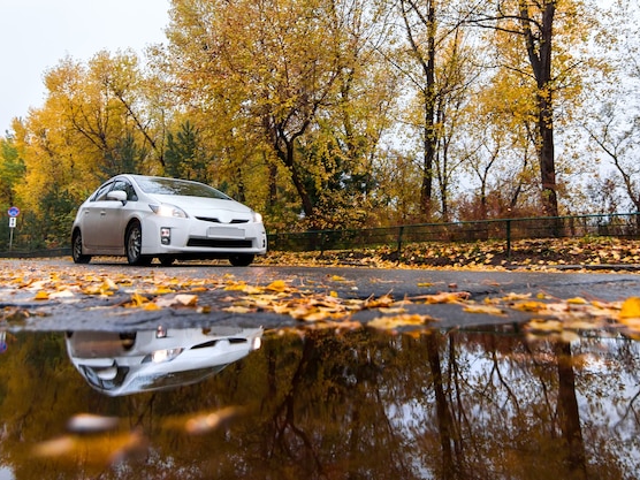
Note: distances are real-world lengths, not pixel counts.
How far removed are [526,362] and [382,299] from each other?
4.93 ft

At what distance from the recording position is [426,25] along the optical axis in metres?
17.1

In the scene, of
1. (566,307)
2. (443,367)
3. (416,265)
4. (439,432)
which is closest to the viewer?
(439,432)

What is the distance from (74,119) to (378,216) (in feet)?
76.5

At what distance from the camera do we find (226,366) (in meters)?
1.64

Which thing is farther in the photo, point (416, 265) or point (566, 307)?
point (416, 265)

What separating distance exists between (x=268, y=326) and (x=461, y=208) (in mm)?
16352

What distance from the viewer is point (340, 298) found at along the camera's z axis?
136 inches

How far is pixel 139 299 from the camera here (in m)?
2.98

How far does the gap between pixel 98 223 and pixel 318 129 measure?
36.2 feet

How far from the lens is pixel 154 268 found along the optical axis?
7044 millimetres

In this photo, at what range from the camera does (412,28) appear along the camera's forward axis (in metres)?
17.2

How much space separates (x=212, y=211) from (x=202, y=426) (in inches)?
260

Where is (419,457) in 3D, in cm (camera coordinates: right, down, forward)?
(22, 47, 104)

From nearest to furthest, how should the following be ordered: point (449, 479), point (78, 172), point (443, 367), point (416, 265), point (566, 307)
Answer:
1. point (449, 479)
2. point (443, 367)
3. point (566, 307)
4. point (416, 265)
5. point (78, 172)

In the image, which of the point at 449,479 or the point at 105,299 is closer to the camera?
the point at 449,479

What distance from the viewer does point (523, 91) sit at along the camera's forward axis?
14.6m

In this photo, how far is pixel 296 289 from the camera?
3923mm

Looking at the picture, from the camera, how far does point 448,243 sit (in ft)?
40.8

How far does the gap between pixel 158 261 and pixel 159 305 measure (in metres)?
8.40

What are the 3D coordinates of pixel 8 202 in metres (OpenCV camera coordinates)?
(-31.03, -3.78, 46.28)

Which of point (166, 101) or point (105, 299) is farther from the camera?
point (166, 101)

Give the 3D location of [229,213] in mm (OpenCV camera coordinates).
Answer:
(-1473, -431, 7685)
